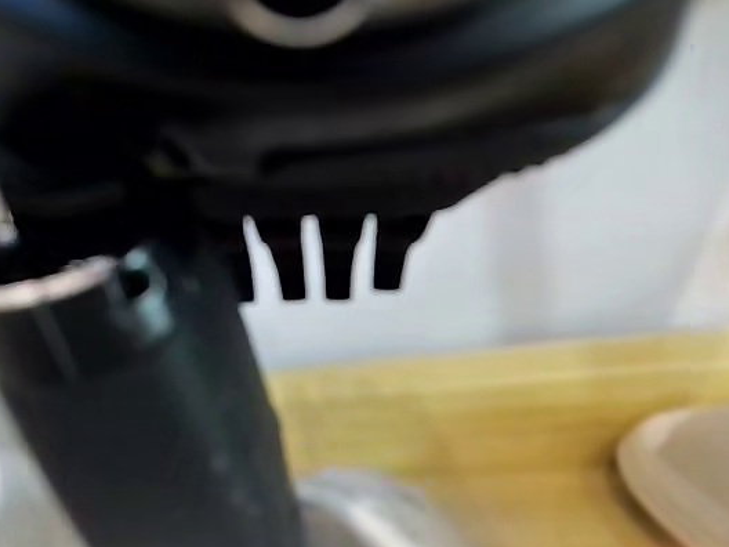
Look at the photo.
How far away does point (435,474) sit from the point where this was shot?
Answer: About 247 mm from the camera.
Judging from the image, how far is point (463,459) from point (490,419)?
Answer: Close to 30 mm.
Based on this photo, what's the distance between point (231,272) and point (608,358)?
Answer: It's about 249 mm.
